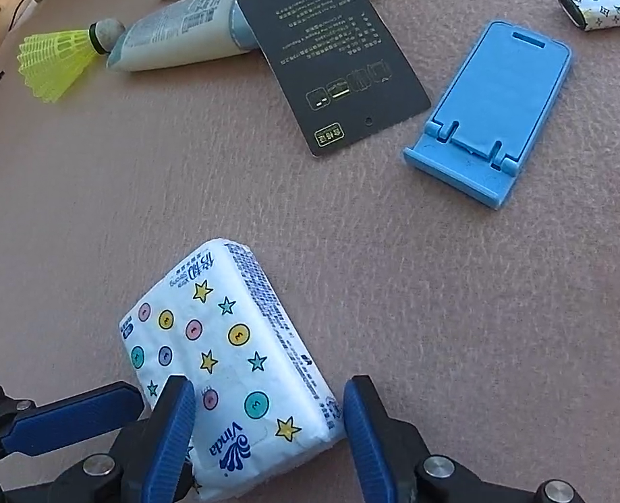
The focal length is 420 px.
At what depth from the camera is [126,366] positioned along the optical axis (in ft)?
0.546

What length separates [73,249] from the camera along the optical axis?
208mm

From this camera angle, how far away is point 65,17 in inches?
14.09

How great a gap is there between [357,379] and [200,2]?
0.617ft

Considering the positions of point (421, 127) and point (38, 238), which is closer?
point (421, 127)

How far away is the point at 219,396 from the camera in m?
0.114

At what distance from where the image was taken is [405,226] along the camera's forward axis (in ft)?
0.442

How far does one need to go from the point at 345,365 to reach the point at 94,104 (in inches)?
9.47

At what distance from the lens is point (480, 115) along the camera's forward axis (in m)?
0.129

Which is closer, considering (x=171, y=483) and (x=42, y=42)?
(x=171, y=483)

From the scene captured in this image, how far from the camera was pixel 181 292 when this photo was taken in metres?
0.130

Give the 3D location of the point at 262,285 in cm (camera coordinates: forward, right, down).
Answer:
(13.4, -1.5, 1.1)

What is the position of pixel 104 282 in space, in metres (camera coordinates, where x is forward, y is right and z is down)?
(0.188, -0.101, 0.015)

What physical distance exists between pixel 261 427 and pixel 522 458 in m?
0.077

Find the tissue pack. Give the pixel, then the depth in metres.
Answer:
(228, 361), 0.116 metres

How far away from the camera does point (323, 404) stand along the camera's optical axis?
11.0cm

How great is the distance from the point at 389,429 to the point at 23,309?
23.9 cm

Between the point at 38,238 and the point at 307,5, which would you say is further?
the point at 38,238
